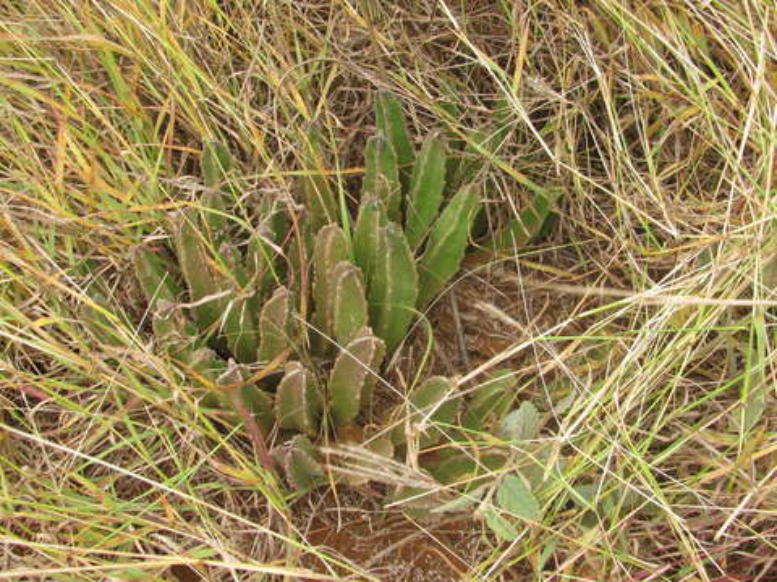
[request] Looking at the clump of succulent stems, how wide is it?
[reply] 39 cm
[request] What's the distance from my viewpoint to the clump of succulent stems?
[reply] 135 cm
